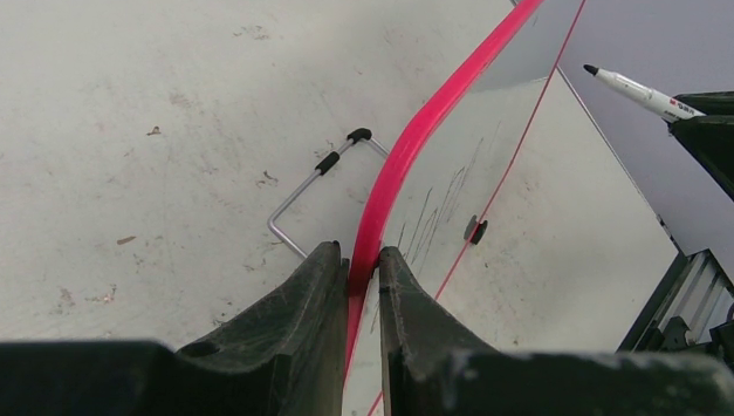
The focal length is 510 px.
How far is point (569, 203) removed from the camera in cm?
67.1

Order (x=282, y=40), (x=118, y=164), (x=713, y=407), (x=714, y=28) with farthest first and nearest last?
(x=714, y=28) > (x=282, y=40) > (x=118, y=164) > (x=713, y=407)

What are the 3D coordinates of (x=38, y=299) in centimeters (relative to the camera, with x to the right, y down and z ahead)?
(-20.0, 5.5, 31.1)

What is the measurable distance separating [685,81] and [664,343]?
40.7 centimetres

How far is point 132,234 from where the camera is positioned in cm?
35.6

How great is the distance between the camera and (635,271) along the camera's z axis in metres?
0.693

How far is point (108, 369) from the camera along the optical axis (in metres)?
0.034

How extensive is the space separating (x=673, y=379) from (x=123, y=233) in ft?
1.219

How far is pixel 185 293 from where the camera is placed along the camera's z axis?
1.179ft

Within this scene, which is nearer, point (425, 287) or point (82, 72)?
point (82, 72)

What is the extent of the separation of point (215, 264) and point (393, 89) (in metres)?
0.295

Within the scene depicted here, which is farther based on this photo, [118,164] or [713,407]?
[118,164]

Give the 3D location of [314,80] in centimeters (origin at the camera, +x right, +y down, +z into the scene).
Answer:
(-5.2, -12.8, 50.7)

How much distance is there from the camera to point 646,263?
28.39 inches

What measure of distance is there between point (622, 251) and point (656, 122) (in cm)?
26.1

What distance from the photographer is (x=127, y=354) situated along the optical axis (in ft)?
0.113

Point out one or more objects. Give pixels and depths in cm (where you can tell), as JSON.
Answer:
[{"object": "pen", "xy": [633, 90], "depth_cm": 24.5}, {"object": "wire stand", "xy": [327, 163]}]

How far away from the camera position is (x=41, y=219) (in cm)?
32.9
